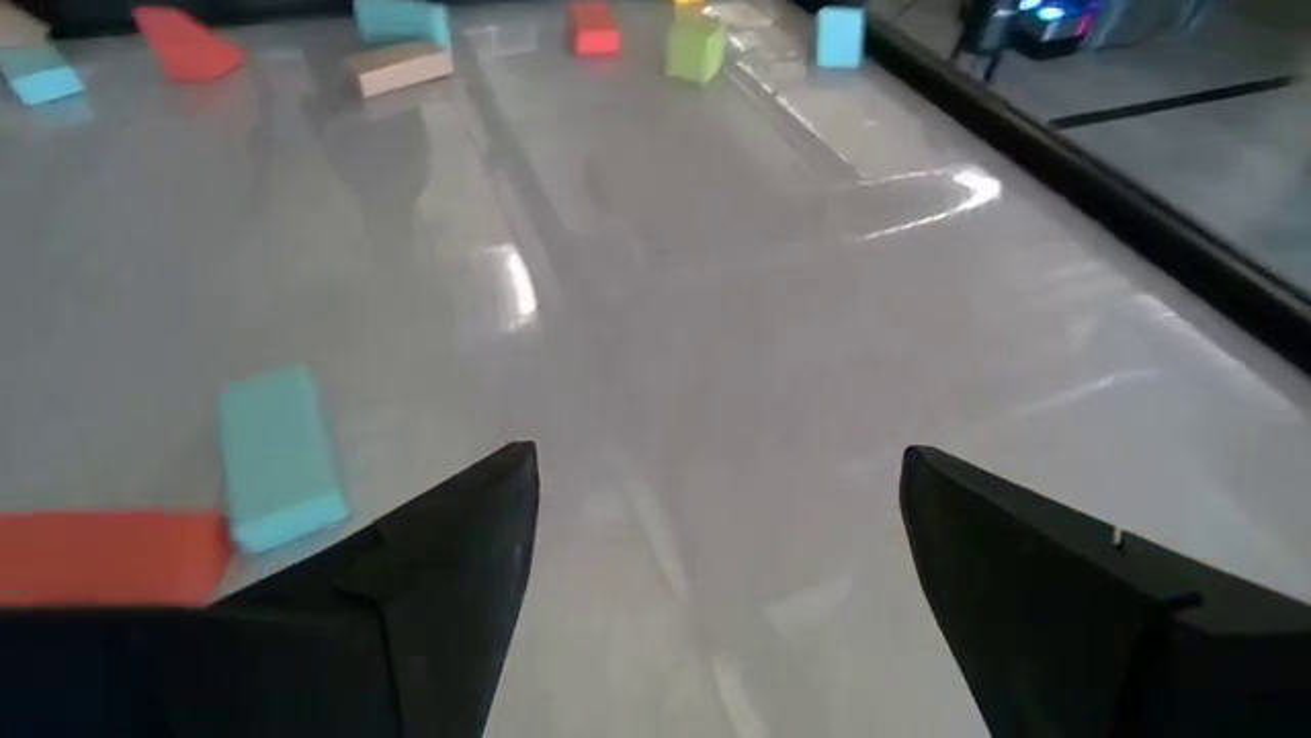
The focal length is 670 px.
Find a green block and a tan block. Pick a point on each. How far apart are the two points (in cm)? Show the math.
Green block: pixel (699, 39), depth ≈ 42.7 cm
Tan block: pixel (402, 64), depth ≈ 41.1 cm
Gap across the image ≈ 18.7 cm
Depth gap = 42.7 − 41.1 = 1.6 cm
Straight-line distance = √(gap across the image² + depth gap²) = √(18.7² + 1.6²) = 18.8 cm
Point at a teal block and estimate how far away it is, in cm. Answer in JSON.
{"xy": [283, 488], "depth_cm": 20.4}
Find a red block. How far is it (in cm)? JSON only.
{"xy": [197, 58], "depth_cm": 40.8}
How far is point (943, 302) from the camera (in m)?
0.30
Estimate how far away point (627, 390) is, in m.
0.26
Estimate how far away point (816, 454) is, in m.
0.24
